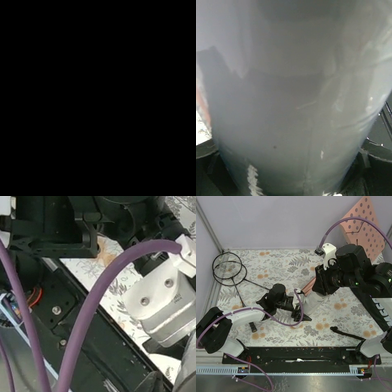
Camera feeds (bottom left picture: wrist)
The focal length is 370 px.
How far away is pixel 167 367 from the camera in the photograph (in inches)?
21.29

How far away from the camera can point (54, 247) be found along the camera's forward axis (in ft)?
1.102

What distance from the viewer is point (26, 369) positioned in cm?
65.4

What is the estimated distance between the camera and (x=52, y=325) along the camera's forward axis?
632 millimetres

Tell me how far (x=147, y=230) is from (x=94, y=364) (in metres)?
0.352

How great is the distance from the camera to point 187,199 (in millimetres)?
562

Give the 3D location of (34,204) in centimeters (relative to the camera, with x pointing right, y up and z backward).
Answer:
(-4.9, 7.1, -32.2)

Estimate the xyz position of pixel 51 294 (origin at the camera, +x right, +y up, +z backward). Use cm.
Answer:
(-7.2, -0.3, -63.7)

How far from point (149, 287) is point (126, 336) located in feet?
1.106

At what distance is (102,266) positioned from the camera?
0.614m

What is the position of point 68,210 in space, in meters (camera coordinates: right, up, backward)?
(-0.022, 0.069, -0.326)

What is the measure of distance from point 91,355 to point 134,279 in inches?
5.52

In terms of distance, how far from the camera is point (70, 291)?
2.065ft

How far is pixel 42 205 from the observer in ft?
1.056

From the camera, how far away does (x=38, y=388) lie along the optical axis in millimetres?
639
